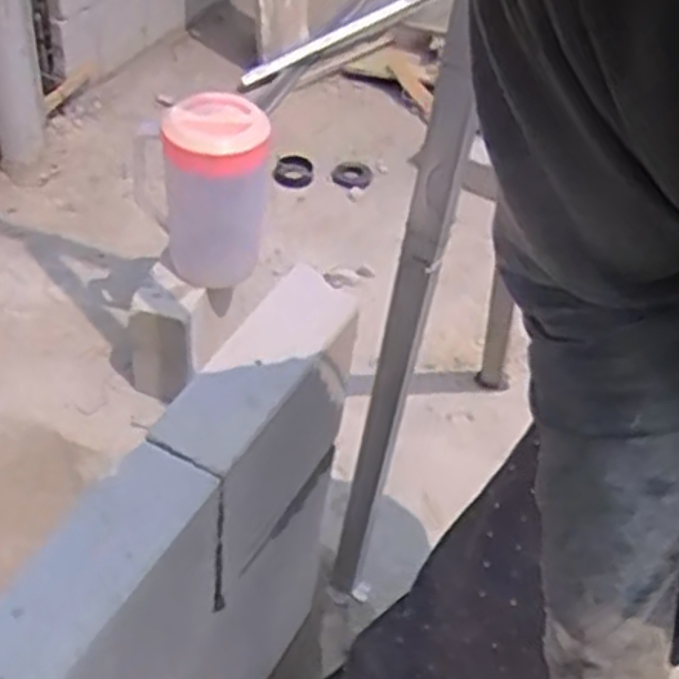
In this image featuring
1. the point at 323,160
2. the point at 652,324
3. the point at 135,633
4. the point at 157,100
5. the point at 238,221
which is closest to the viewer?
the point at 652,324

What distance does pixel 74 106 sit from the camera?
89.12 inches

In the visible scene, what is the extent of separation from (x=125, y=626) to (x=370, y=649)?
293 millimetres

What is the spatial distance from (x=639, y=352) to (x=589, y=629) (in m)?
0.13

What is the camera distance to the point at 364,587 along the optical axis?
4.425 ft

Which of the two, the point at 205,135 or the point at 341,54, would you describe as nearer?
the point at 205,135

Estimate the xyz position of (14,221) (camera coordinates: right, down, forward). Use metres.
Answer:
(-0.698, -0.253, 1.935)

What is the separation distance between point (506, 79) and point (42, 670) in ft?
1.49

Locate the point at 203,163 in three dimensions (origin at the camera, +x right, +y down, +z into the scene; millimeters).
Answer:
(-192, -247, 1295)

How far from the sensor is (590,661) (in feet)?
1.37

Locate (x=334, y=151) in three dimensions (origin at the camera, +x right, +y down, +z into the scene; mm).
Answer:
(-16, -459, 2279)

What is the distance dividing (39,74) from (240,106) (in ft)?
2.88

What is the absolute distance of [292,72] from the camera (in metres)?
2.54

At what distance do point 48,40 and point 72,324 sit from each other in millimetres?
786

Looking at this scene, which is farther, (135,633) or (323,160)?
(323,160)

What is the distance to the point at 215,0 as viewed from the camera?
2.74 meters

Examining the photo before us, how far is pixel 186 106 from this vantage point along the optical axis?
1.37m

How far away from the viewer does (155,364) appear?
4.965 feet

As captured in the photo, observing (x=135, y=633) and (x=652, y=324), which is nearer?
(x=652, y=324)

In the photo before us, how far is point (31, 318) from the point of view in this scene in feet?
5.67

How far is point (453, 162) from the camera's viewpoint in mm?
805

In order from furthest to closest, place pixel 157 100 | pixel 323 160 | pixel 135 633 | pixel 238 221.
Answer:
1. pixel 157 100
2. pixel 323 160
3. pixel 238 221
4. pixel 135 633

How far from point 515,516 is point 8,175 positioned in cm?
170.2
